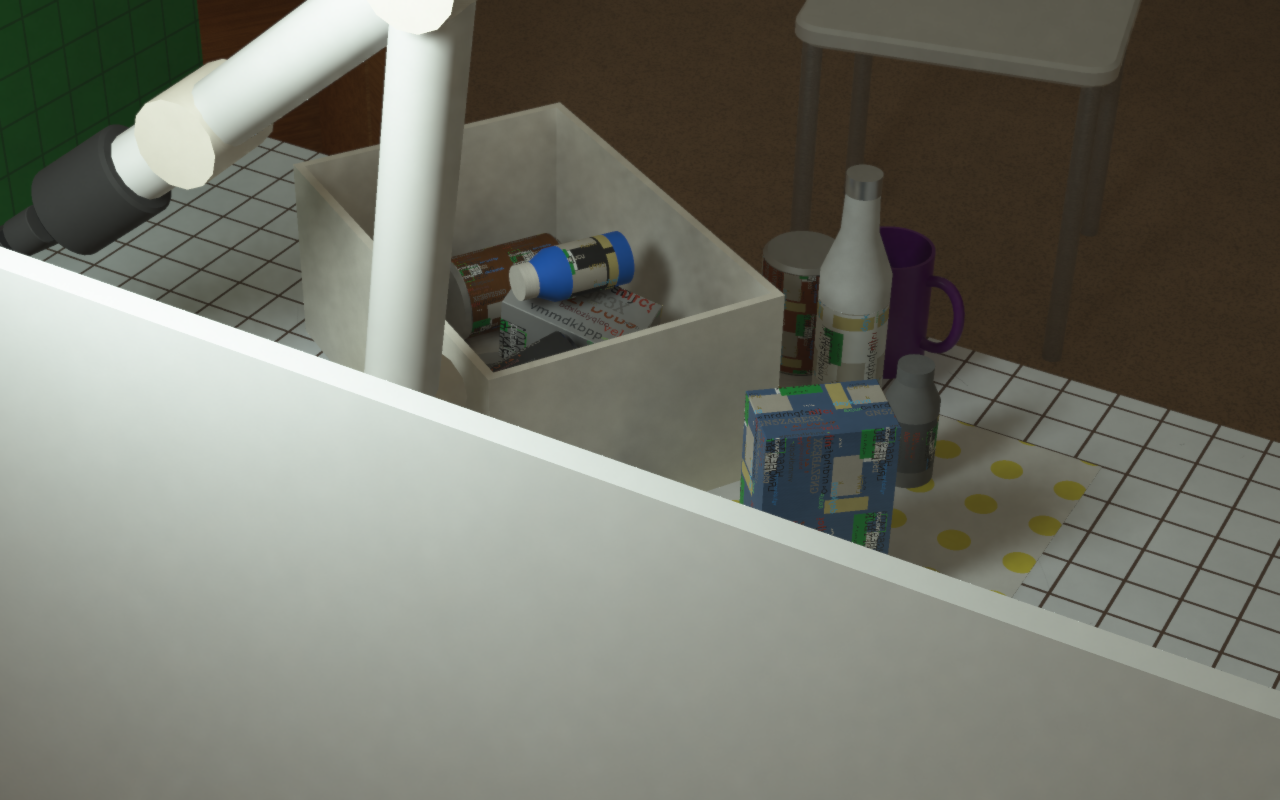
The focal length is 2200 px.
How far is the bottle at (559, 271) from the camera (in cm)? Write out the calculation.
Physical size ≈ 10.6 cm
Endpoints: (510, 284), (632, 254)
Size in pixels = sqrt((632 - 510)^2 + (284 - 254)^2) = 126 px
Distance from the camera = focal length * physical size / size in pixels = 2200 * 10.6 / 126 = 185.1 cm
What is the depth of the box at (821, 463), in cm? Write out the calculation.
Physical size ≈ 11.4 cm
Endpoints: (742, 459), (896, 467)
Size in pixels = sqrt((896 - 742)^2 + (467 - 459)^2) = 154 px
Distance from the camera = focal length * physical size / size in pixels = 2200 * 11.4 / 154 = 162.9 cm
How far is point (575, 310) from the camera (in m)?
1.841
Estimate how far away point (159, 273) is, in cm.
207.6
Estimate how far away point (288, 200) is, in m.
2.197
